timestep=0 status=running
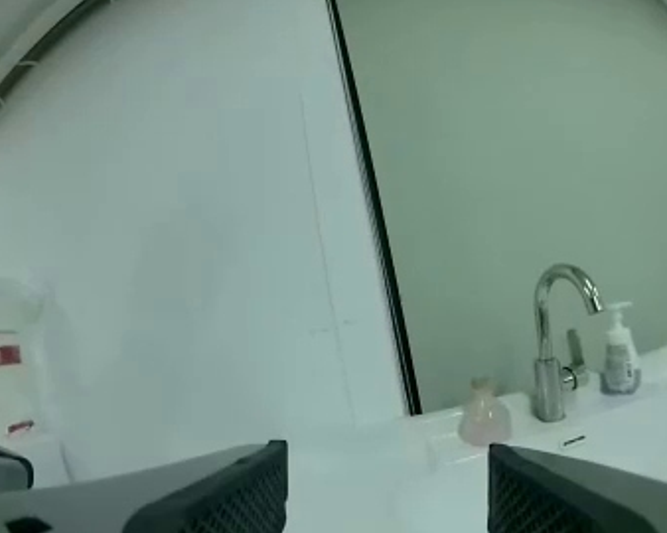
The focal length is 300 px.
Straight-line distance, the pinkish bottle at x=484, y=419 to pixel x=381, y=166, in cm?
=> 61.8 cm
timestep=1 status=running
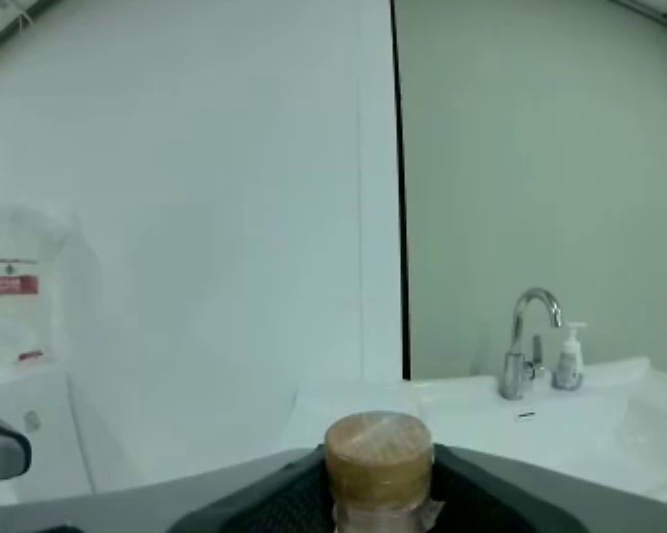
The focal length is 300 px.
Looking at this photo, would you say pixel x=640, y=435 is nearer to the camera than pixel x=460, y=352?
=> Yes
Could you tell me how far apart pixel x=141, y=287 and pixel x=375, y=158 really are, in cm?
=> 71.5 cm
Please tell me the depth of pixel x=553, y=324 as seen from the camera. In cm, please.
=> 46.6 cm
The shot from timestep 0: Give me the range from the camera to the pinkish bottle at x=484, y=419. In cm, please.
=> 39.7 cm
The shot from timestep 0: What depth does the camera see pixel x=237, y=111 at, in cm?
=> 68.3 cm
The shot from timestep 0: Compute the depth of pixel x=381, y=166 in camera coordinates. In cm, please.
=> 74.2 cm
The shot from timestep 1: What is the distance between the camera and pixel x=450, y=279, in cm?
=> 81.0 cm
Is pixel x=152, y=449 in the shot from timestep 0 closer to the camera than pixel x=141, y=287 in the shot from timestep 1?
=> Yes
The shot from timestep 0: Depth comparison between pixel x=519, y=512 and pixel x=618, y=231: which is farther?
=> Pixel x=618, y=231
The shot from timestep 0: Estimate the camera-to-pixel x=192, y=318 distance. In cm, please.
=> 62.9 cm
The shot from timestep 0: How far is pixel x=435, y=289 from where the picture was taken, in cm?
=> 66.1 cm
